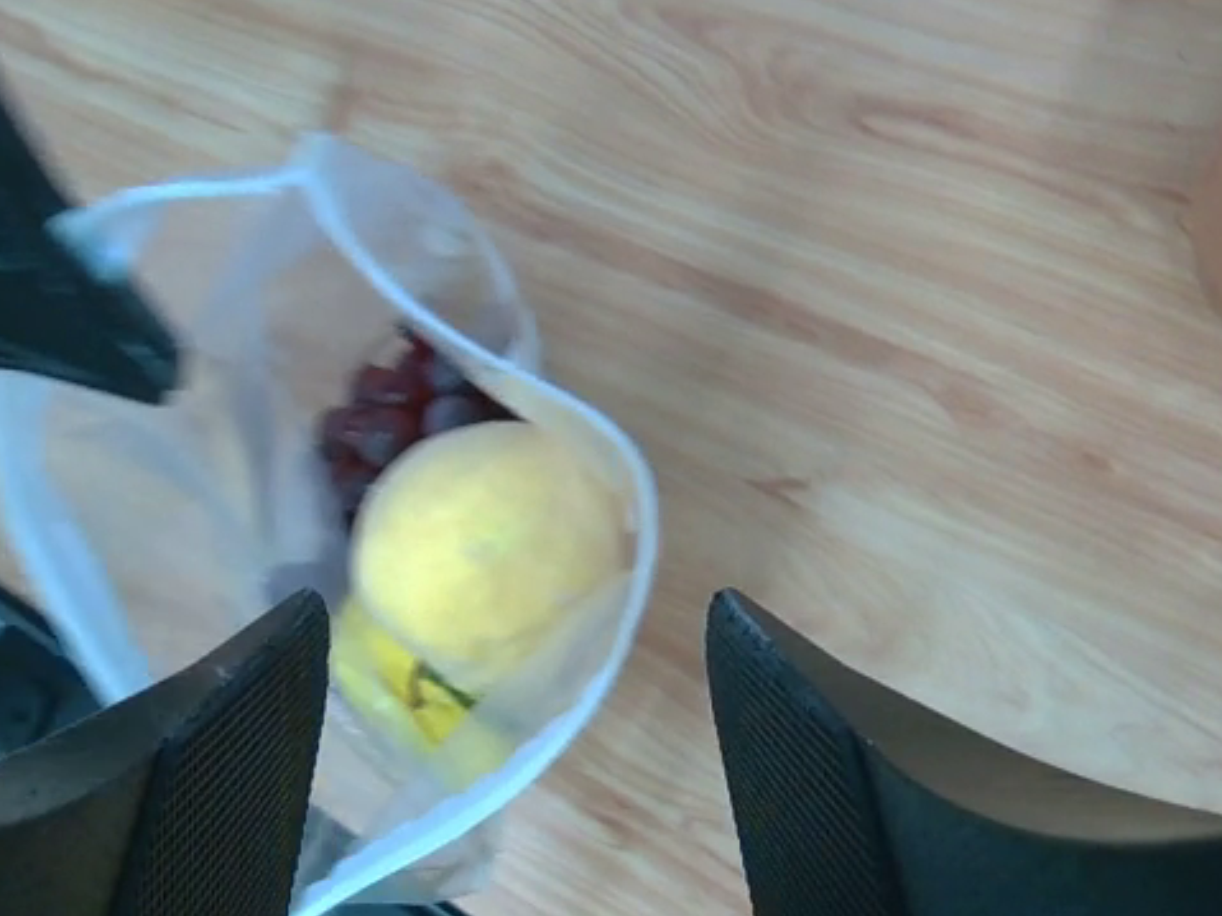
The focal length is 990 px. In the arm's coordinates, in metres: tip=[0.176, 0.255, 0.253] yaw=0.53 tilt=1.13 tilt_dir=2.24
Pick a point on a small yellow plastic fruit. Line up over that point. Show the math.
Small yellow plastic fruit: at (488, 531)
Going straight down, the gripper lands at: (700, 690)
Offset right in the picture ~ -0.041 m
Offset up in the picture ~ 0.037 m
Picture right, in the arm's axes = (cos(yaw), sin(yaw)) = (cos(0.53), sin(0.53)) = (0.863, 0.506)
Picture up, in the arm's axes = (-sin(yaw), cos(yaw)) = (-0.506, 0.863)
Move = offset right * picture right + offset up * picture up = -0.041 * (0.863, 0.506) + 0.037 * (-0.506, 0.863) = (-0.054, 0.011) m
Goal = tip + move = (0.176, 0.255) + (-0.054, 0.011) = (0.122, 0.266) m
Length of the move = sqrt((-0.054)**2 + 0.011**2) = 0.055 m
Already lined up (within 0.02 m)? 0.055 >= 0.02, so no
